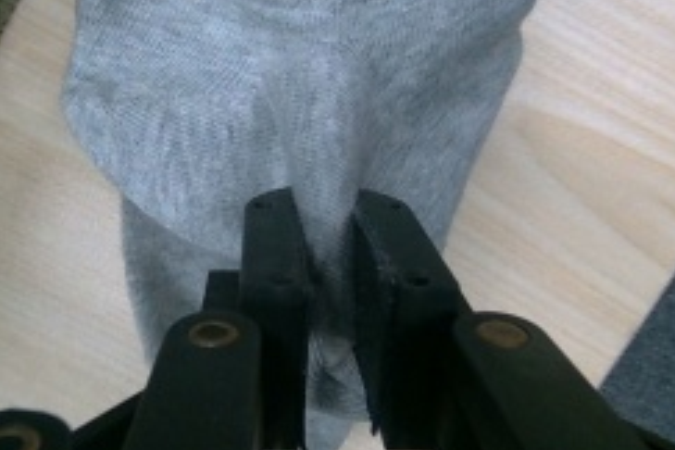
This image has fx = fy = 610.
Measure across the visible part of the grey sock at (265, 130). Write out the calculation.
Actual size ≈ 8.5 cm
Endpoints: (73, 52), (456, 209)
Size in pixels = √((456 - 73)² + (209 - 52)²) = 414 px
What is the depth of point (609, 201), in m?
0.157
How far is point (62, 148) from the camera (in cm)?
16.4
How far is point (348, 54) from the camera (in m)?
0.097
